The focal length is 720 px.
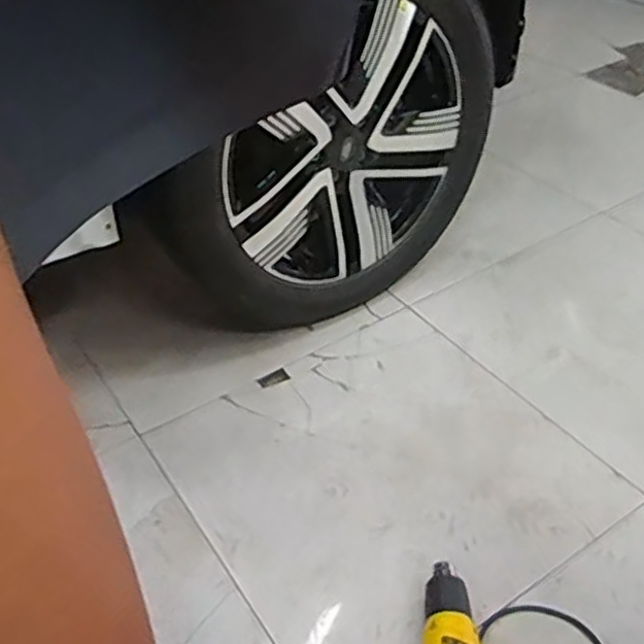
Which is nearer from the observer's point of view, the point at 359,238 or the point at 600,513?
the point at 600,513

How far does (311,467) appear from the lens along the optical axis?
1212 millimetres

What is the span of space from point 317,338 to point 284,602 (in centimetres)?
57.6

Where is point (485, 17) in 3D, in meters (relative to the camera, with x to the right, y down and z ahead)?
(0.309, -0.574, 1.374)

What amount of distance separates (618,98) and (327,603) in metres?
1.891

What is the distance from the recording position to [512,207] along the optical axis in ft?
5.725

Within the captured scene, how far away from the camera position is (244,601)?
1.028 meters

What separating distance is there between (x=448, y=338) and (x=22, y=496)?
132.1cm

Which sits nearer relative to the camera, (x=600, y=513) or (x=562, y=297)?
(x=600, y=513)

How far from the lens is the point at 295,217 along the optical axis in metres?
1.321

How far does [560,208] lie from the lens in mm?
1770

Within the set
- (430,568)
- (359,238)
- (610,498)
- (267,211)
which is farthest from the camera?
(359,238)

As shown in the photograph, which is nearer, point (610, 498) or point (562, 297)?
point (610, 498)

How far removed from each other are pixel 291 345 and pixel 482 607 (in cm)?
64.3

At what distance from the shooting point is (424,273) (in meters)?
1.603

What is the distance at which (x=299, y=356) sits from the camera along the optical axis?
1.428 m

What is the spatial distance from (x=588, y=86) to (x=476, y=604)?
184.9cm

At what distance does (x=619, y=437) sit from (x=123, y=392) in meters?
0.921

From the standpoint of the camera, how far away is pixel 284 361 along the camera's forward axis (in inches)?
55.74

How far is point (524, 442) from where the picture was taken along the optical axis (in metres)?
1.225

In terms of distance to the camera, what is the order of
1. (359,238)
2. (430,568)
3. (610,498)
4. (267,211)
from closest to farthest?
(430,568) < (610,498) < (267,211) < (359,238)

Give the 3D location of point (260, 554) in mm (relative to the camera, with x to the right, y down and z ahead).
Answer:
(-94, 355, 1088)

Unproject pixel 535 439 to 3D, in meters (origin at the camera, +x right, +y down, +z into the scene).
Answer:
(0.367, 0.202, 1.229)
